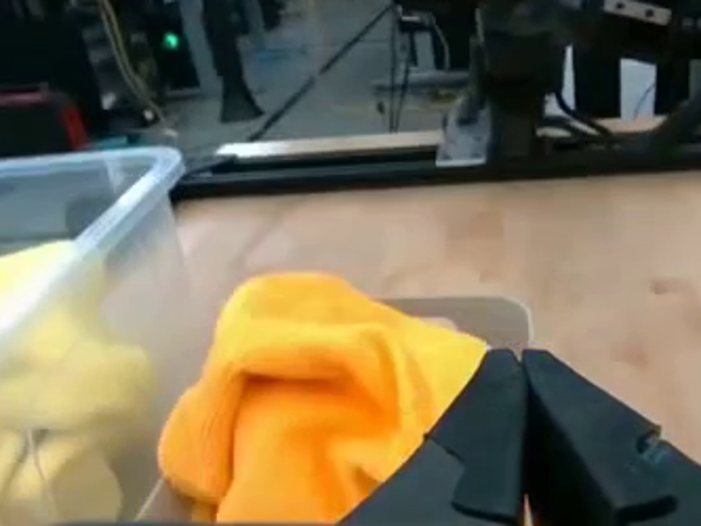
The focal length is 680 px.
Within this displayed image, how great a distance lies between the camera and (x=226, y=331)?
0.855 feet

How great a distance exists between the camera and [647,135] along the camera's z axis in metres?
0.642

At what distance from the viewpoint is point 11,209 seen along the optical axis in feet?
1.460

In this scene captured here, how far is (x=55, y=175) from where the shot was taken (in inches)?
17.04

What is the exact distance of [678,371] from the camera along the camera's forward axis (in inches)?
15.14

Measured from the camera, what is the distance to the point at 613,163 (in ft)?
2.120

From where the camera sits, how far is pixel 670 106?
99.3 cm

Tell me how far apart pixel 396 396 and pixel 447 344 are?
45mm

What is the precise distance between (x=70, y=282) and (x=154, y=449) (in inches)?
5.39

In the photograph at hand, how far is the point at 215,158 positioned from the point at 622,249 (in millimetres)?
484

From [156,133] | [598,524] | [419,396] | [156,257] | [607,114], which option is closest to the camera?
[598,524]

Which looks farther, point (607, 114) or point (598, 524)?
point (607, 114)

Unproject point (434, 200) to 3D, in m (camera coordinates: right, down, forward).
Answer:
(0.083, -0.060, 0.661)

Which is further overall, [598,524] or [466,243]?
[466,243]

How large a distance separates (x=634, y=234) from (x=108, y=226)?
0.401 metres

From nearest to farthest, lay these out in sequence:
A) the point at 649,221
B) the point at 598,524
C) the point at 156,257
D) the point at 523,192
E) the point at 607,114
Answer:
1. the point at 598,524
2. the point at 156,257
3. the point at 649,221
4. the point at 523,192
5. the point at 607,114

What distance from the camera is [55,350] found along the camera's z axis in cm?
34.5

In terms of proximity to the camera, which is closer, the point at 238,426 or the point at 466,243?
the point at 238,426

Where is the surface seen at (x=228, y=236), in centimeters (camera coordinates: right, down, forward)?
(-11.1, -2.4, 66.9)

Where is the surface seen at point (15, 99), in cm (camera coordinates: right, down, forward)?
(-166.6, -82.3, 374.9)

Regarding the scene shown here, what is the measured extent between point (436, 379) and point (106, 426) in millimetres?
186

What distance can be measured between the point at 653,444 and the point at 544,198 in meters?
0.583

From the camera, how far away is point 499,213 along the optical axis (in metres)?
0.614
